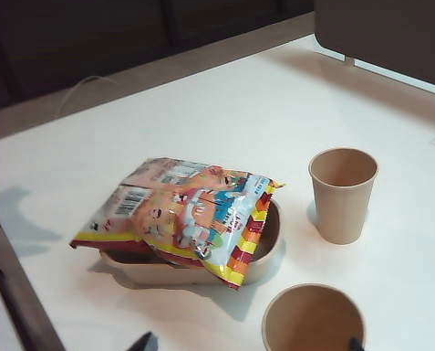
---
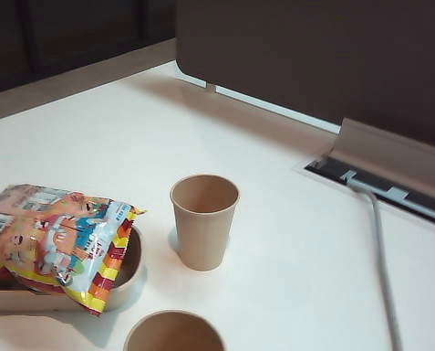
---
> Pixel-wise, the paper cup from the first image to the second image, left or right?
left
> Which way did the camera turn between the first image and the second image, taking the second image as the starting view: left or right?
left
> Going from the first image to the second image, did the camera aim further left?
no
